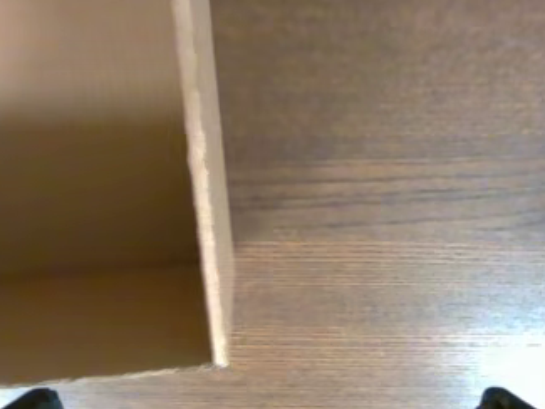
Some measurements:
depth at the spot at <272, 193>: 253 millimeters
depth at the spot at <441, 215>: 258 millimeters
depth at the spot at <532, 362>: 277 millimeters
